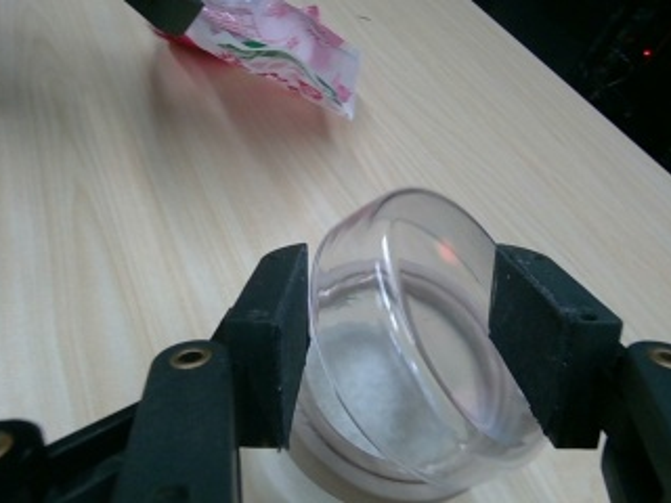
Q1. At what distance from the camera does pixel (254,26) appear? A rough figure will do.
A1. 34cm.

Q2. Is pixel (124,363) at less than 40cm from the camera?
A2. Yep.

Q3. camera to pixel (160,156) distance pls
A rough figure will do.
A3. 30cm.

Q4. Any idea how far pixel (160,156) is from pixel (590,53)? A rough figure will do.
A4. 168cm.

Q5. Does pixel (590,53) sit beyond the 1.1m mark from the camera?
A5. Yep.

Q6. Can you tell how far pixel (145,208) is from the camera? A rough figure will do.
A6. 27cm.

